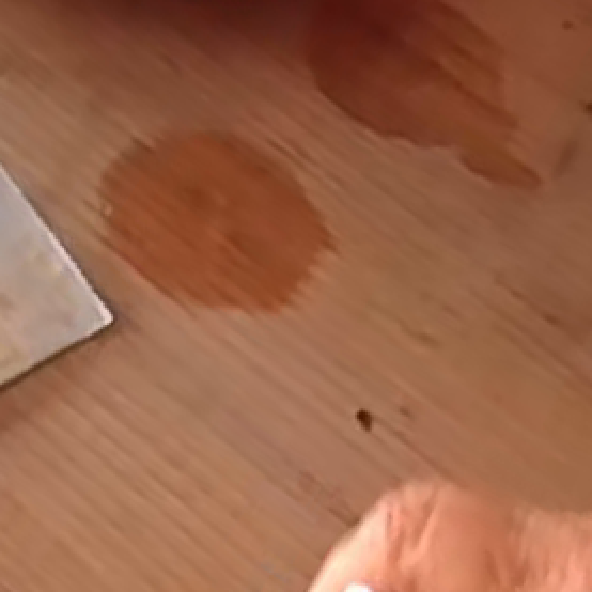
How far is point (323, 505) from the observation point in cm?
40.3

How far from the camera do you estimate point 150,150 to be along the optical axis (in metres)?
0.45

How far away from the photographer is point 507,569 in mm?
274

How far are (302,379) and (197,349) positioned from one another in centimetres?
3.3

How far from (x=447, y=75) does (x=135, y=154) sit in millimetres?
111

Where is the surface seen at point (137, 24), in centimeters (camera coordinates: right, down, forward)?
(-5.5, -9.4, 47.6)

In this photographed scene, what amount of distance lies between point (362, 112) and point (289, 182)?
0.124 ft

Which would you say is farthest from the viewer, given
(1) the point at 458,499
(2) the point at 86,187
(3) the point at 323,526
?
(2) the point at 86,187

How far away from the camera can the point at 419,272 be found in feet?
1.44

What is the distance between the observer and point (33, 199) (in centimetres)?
44.1

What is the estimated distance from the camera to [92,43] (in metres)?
0.47

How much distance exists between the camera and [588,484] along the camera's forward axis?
1.347ft

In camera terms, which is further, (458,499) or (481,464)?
(481,464)

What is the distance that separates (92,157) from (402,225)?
0.10 metres

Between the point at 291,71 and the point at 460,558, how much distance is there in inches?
9.34

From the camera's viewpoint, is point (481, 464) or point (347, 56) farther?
point (347, 56)

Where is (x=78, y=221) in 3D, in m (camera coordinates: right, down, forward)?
(-0.069, -0.024, 0.440)

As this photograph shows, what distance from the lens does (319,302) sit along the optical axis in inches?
17.08

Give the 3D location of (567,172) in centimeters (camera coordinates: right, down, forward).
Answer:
(8.9, -4.1, 46.0)

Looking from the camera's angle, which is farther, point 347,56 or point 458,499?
point 347,56

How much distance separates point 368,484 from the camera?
407 millimetres

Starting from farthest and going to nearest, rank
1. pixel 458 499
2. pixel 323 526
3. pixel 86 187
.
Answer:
pixel 86 187 → pixel 323 526 → pixel 458 499
